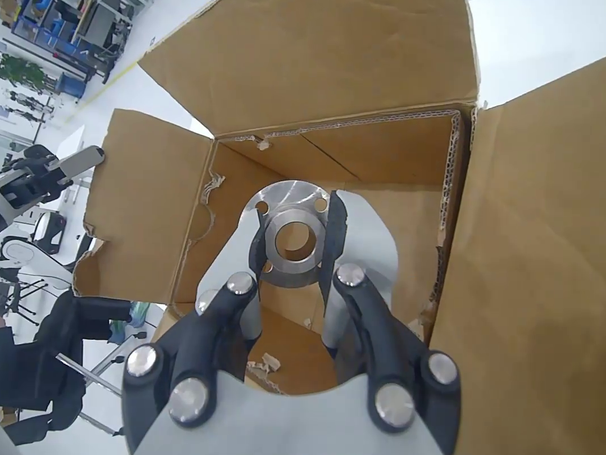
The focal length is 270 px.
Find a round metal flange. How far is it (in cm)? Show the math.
Pixel: (287, 201)
Endpoints: (277, 286), (289, 180)
Size in pixels = √((289 - 277)² + (286 - 180)²) = 107 px
True size ≈ 5.0 cm
Distance = focal length × true size / size in pixels = 270 × 5.0 / 107 = 12.6 cm
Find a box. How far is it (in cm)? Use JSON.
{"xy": [337, 50], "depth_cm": 16.9}
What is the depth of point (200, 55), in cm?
23.0
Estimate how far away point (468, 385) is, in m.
0.13
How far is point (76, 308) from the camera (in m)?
1.51
